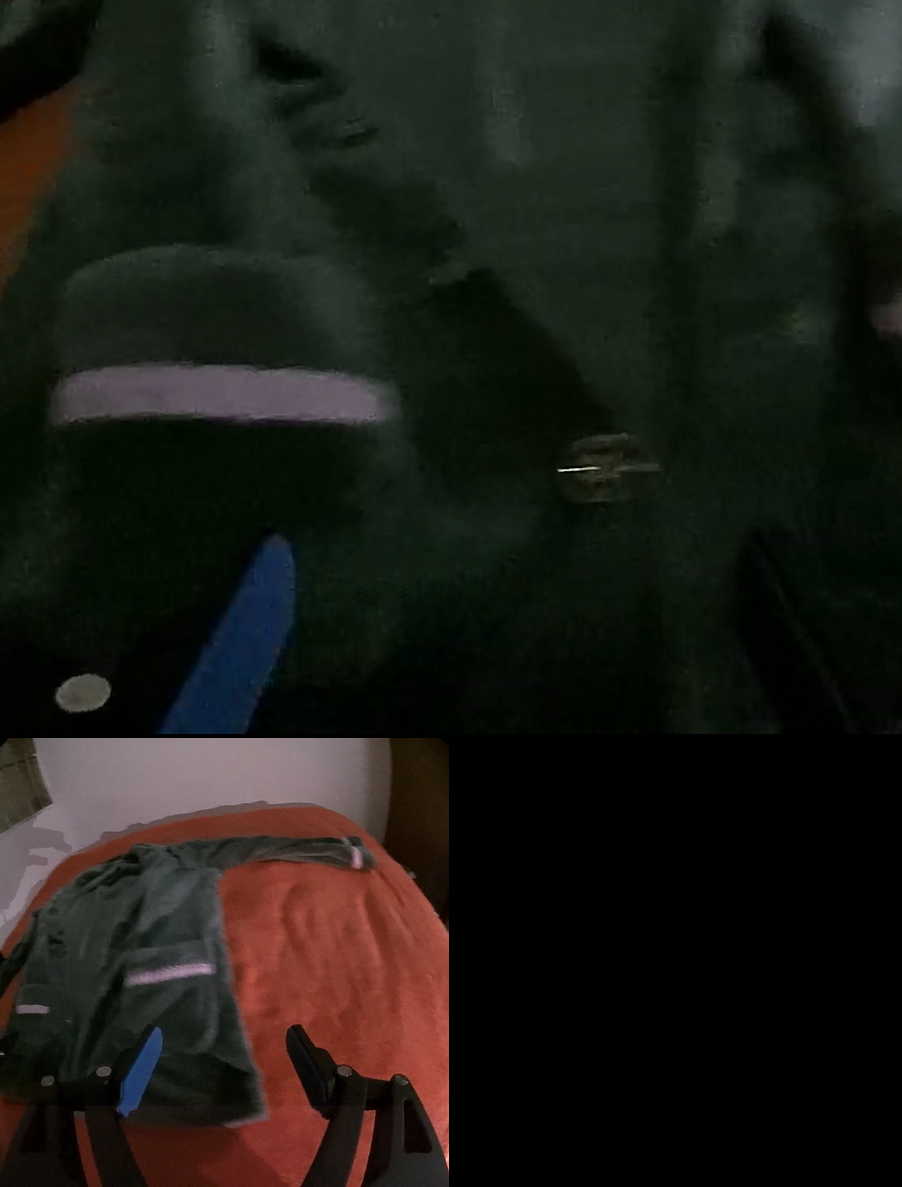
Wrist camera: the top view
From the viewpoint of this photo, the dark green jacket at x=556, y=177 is 33.2cm away.
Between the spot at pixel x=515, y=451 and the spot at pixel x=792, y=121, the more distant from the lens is the spot at pixel x=792, y=121.
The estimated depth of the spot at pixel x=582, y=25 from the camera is 38.3cm.
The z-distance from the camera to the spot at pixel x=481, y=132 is 34.8cm.
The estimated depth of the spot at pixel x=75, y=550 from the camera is 24.2cm.
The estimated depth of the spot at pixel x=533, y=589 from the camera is 24.4cm.
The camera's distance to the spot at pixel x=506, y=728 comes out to 22.6cm.
